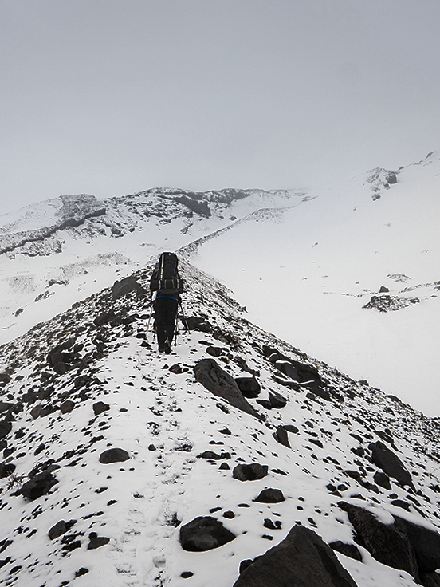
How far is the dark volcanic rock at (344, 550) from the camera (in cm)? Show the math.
Endpoints: (328, 543), (362, 557)
Physical size: about 38.6 cm
Size in the image = sqrt((362 - 328)^2 + (557 - 543)^2) = 37 px
Focal length: about 360 px
Depth = focal length * physical size / size in the image = 360 * 38.6 / 37 = 375.6 cm
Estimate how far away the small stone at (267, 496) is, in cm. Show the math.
Endpoints: (254, 498), (285, 498)
Physical size: about 37.4 cm
Size in the image = 285 - 254 = 31 px
Depth = focal length * physical size / size in the image = 360 * 37.4 / 31 = 434.3 cm
